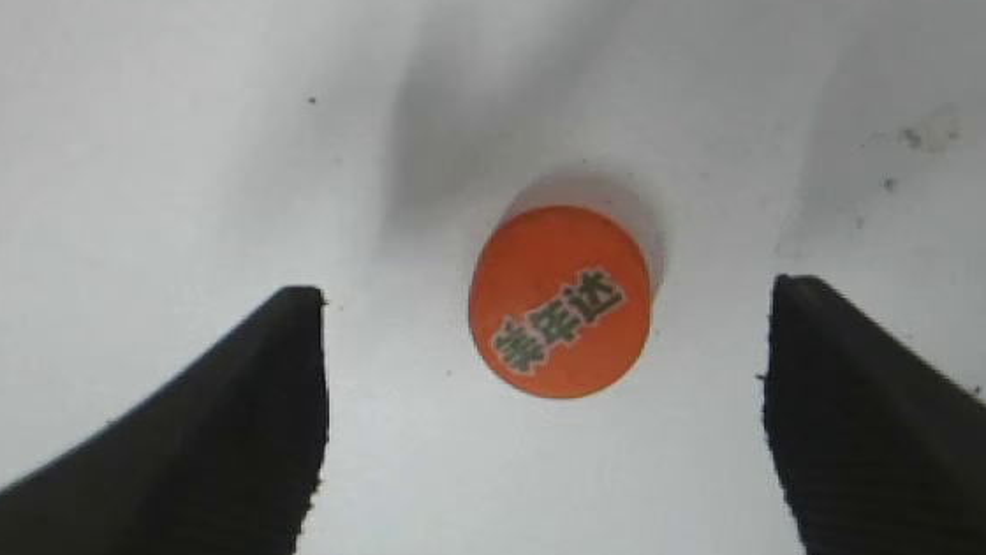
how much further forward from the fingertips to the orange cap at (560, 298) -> 0.007 m.
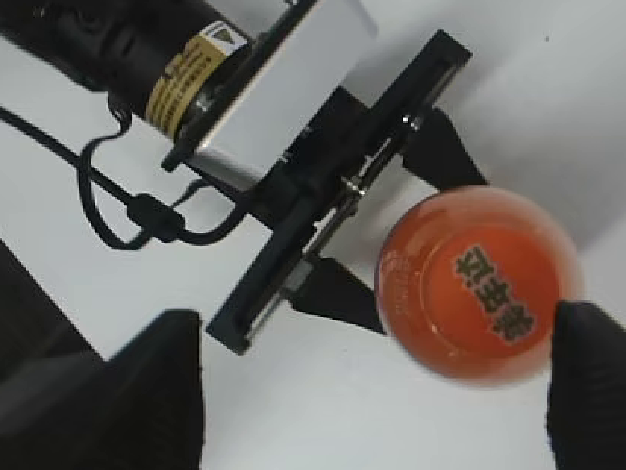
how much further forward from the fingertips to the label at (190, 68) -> 0.185 m.
